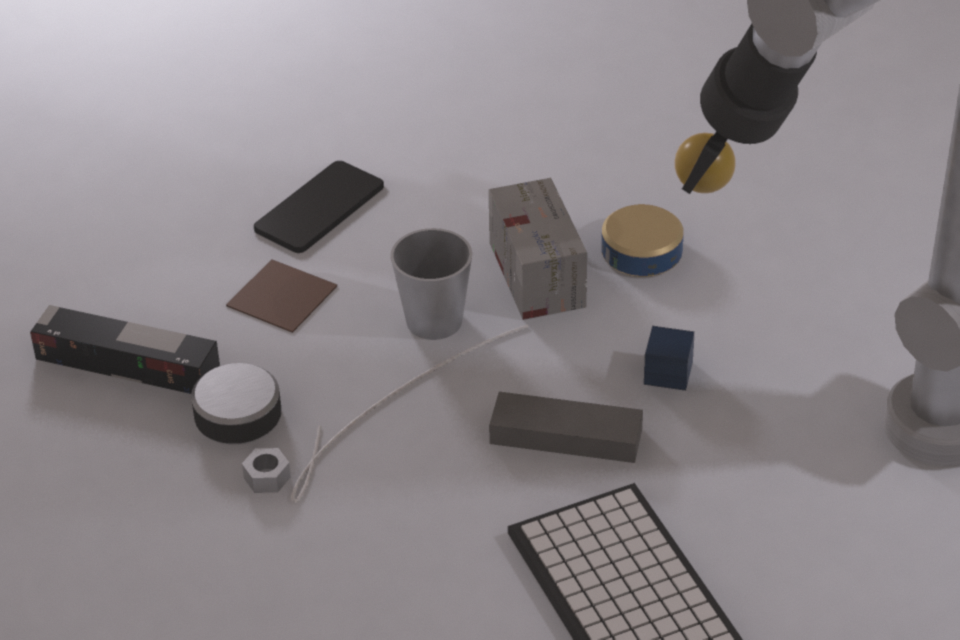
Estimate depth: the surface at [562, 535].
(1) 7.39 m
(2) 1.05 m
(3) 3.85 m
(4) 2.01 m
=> 4
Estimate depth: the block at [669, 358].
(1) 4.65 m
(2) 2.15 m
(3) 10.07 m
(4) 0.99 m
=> 2
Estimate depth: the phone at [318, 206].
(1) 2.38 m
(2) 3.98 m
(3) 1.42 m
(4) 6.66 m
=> 1
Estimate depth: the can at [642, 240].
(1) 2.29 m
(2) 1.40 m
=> 1
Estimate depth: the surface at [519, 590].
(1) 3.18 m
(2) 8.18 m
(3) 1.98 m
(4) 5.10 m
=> 3
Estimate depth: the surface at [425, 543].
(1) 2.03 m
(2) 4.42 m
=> 1
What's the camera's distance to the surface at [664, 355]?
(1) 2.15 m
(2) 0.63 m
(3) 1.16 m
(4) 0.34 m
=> 1
